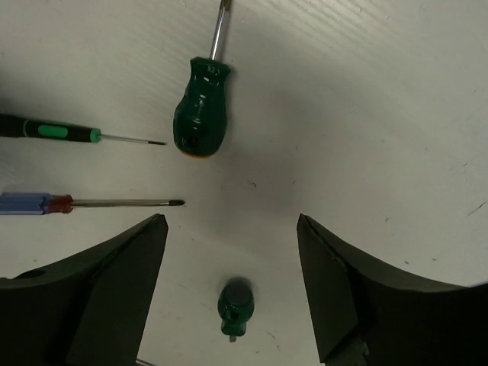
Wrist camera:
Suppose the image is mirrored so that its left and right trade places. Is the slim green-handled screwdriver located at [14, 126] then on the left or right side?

Right

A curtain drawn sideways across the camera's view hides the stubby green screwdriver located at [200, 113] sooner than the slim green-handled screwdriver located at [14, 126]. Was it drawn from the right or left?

Right

